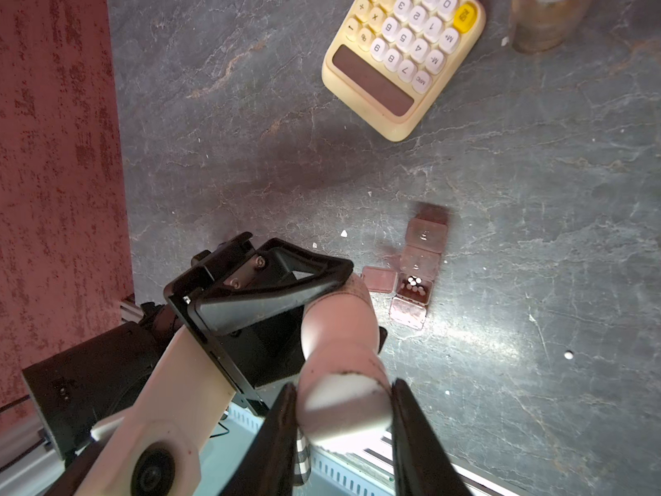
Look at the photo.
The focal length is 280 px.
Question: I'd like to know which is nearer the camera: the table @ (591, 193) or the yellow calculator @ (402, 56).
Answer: table

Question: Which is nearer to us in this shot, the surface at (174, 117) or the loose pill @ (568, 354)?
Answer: loose pill @ (568, 354)

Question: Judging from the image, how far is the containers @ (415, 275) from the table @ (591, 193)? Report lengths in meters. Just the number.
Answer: 0.17

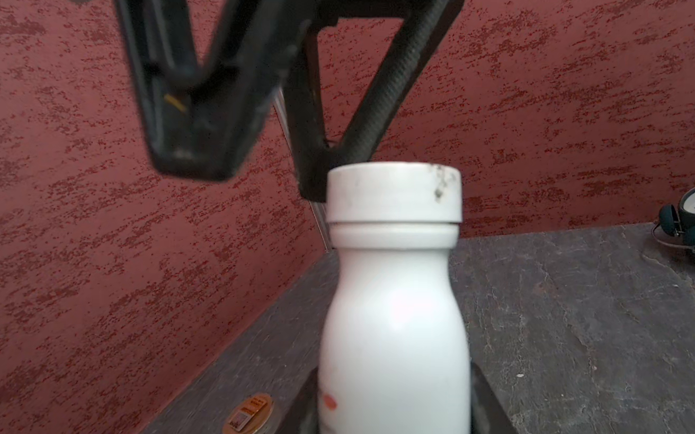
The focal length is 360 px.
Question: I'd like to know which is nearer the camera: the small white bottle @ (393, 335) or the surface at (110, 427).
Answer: small white bottle @ (393, 335)

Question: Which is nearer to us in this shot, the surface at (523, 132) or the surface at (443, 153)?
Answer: surface at (523, 132)

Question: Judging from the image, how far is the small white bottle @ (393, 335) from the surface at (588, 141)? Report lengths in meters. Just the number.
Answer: 0.58

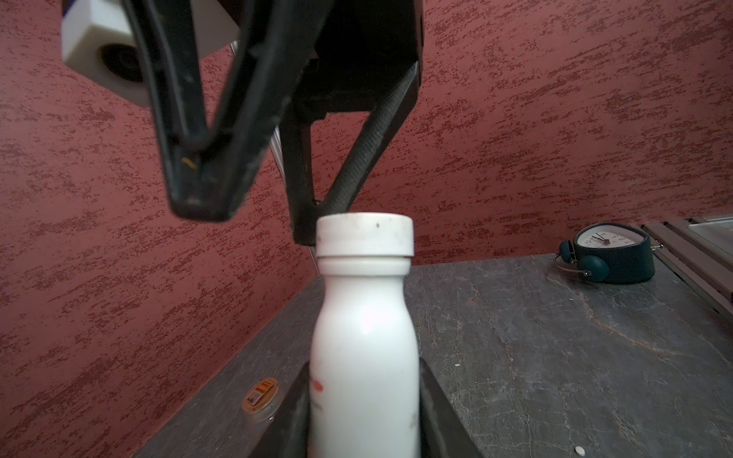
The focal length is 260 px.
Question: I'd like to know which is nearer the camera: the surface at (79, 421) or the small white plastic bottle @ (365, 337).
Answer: small white plastic bottle @ (365, 337)

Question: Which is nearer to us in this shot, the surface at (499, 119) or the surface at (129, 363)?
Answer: surface at (129, 363)

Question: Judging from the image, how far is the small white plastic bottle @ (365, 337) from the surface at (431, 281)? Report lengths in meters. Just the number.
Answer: 0.50

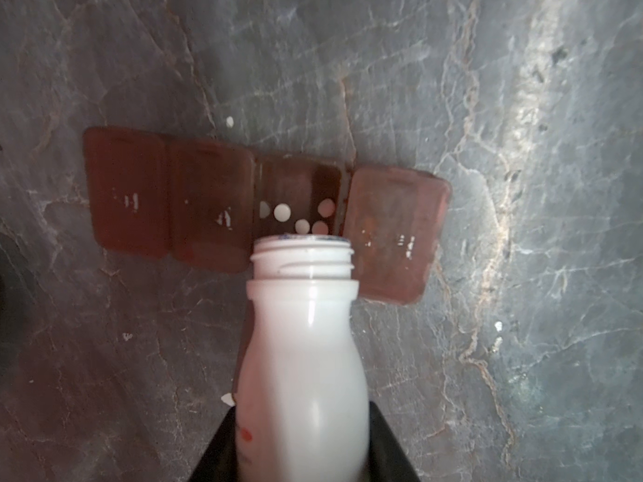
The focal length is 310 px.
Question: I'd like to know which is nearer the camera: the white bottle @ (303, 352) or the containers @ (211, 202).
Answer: white bottle

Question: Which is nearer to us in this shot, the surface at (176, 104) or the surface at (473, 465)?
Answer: surface at (176, 104)

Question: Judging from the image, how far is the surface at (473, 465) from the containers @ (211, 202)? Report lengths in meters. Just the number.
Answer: 0.17

